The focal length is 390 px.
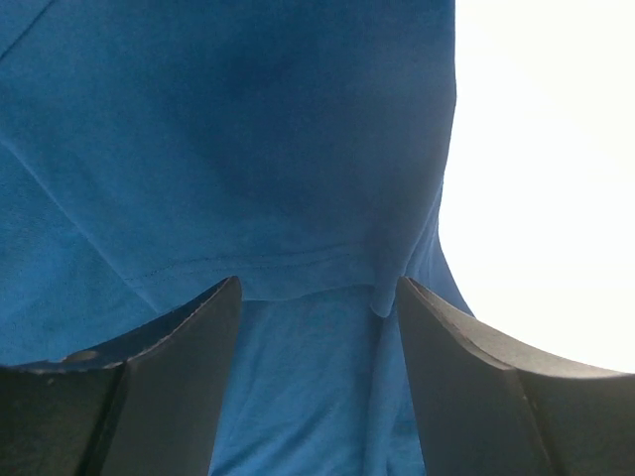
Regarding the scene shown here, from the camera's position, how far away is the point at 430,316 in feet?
0.341

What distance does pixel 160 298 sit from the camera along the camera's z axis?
0.683 ft

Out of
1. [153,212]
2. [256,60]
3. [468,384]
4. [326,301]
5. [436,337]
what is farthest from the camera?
[326,301]

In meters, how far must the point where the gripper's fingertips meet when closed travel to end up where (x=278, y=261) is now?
0.051

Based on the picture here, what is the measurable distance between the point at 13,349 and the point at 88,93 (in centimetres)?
16.4

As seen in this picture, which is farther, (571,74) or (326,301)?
(326,301)

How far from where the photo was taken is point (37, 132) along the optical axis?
6.71 inches

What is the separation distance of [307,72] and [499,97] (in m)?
0.084

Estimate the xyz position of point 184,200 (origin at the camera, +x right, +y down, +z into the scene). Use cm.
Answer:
(-6.4, -2.0, 18.4)

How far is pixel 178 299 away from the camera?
0.208 metres

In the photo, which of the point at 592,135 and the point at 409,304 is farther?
the point at 592,135

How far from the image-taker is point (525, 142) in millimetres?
174

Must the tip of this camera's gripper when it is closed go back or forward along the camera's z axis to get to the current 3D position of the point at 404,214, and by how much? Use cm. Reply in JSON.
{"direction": "forward", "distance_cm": 2.7}

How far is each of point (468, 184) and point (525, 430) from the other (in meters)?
0.142

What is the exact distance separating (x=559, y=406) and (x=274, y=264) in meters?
0.158

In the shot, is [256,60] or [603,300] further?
[603,300]

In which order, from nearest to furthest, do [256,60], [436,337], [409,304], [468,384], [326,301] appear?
1. [468,384]
2. [436,337]
3. [409,304]
4. [256,60]
5. [326,301]

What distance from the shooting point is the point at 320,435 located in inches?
9.99

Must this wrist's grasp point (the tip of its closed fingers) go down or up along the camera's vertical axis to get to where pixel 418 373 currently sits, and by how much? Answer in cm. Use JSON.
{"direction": "down", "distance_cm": 2.2}

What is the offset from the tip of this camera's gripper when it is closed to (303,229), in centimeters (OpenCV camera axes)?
(-0.6, -2.4, 4.0)

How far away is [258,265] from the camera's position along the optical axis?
7.79 inches

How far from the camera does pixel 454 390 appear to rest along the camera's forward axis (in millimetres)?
85

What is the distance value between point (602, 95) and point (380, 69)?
10.0cm

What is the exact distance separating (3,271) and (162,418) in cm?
18.5

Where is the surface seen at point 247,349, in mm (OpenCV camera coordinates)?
(-41, 61, 221)

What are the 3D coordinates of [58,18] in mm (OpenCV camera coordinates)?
(-101, -87, 148)

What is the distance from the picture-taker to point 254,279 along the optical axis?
0.660 ft
